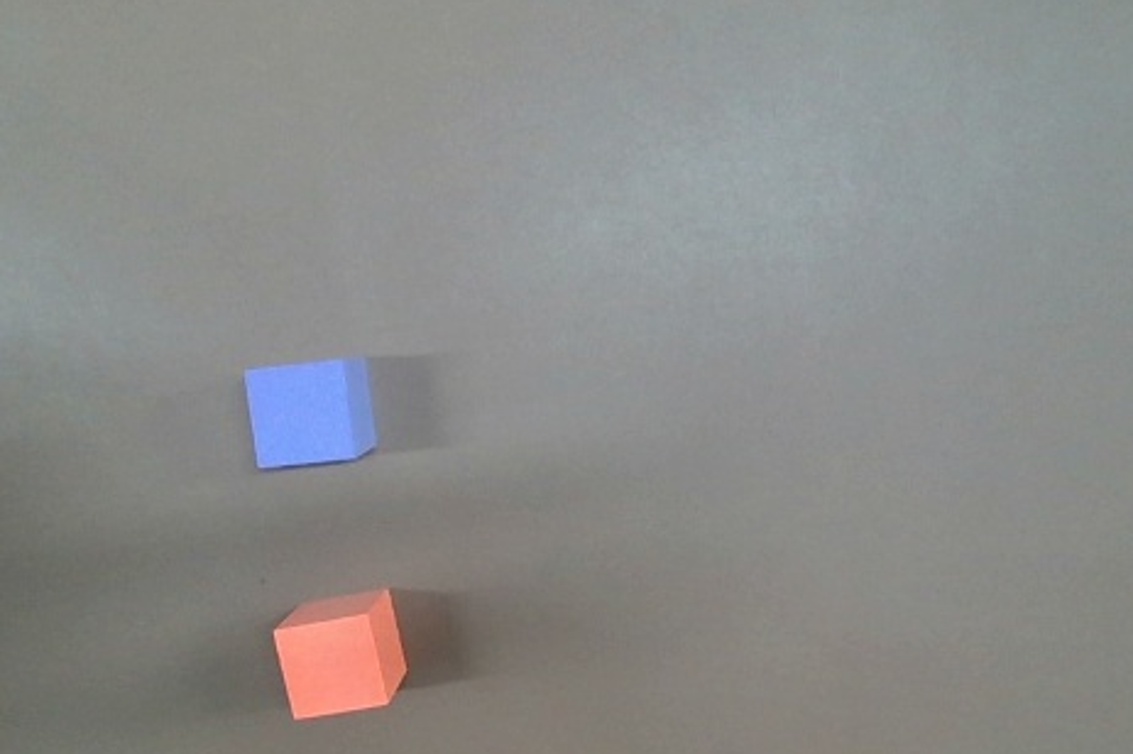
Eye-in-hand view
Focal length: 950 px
What gripper opening do I need for the orange block at (341, 652), in m? Approximately 0.075 m
Tell me the distance from the viewpoint to the orange block at (341, 652). Give it in m. Approximately 0.593 m
